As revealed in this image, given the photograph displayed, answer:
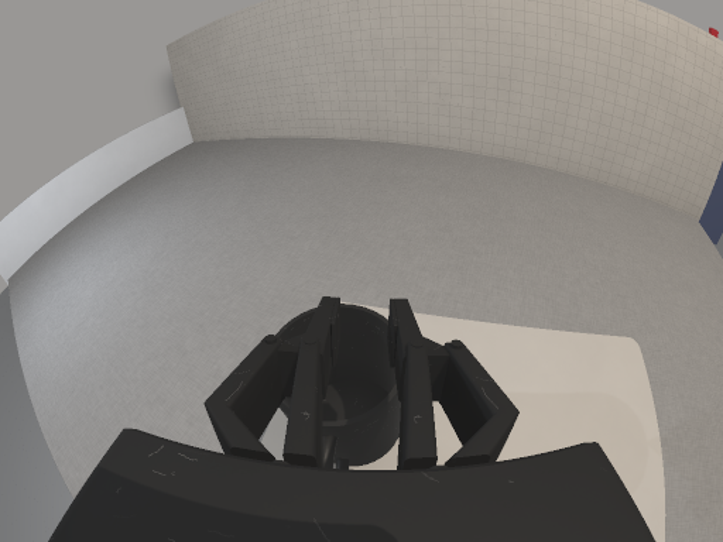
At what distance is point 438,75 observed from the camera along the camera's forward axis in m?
0.570

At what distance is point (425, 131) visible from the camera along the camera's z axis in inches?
26.66

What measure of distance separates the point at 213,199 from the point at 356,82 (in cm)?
44.4

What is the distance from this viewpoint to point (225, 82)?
80.9 cm

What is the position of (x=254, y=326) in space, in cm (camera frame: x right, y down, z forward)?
(-11.8, 6.2, 32.2)

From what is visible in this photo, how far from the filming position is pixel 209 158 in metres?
0.822

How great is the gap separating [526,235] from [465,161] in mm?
283

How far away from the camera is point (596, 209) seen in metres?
0.452

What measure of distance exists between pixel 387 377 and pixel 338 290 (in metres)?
0.147

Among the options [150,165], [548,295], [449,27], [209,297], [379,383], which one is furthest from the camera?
[150,165]

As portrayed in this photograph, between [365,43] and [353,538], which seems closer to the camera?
[353,538]

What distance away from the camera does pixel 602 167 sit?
1.683ft

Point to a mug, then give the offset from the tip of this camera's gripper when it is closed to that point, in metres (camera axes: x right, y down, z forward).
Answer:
[356, 390], offset (-0.006, 0.080, 0.099)

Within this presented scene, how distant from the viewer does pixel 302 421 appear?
7.1 cm

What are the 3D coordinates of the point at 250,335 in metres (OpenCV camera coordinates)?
(-0.121, 0.070, 0.314)

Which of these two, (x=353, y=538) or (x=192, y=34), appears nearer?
(x=353, y=538)

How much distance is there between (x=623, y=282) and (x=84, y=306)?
83.7 cm

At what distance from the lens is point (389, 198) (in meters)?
0.509
